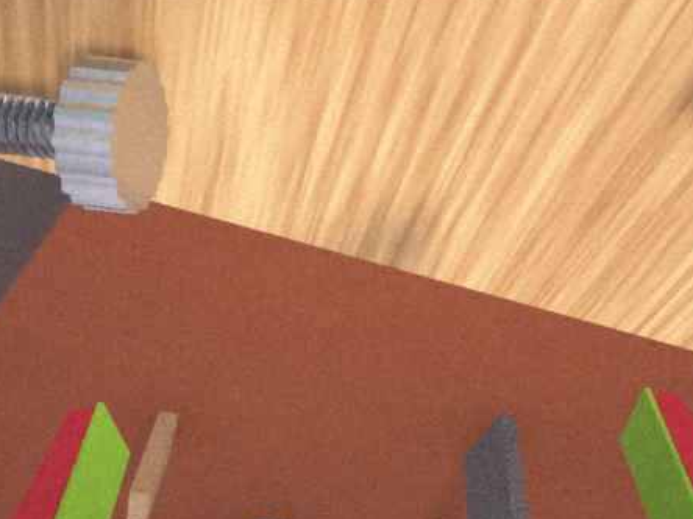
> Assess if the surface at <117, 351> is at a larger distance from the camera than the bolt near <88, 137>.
yes
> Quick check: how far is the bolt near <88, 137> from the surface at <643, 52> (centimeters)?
13.3 centimetres
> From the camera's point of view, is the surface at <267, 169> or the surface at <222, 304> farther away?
the surface at <222, 304>
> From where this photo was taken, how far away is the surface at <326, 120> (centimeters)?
16.7 centimetres
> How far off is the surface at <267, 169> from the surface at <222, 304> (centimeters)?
151.7 centimetres
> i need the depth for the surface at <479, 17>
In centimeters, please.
14.3 centimetres
